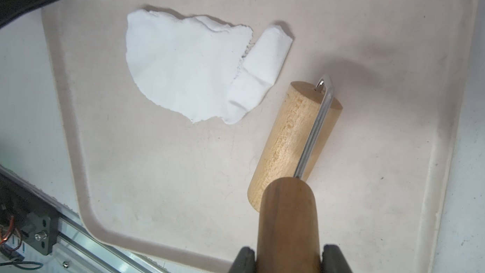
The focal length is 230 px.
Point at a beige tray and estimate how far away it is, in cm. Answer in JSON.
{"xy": [375, 10], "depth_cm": 17.2}
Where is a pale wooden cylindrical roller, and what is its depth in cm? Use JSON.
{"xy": [298, 112], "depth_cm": 14.9}
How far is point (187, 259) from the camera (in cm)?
26.5
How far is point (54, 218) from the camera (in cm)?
32.0
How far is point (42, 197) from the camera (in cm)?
33.3
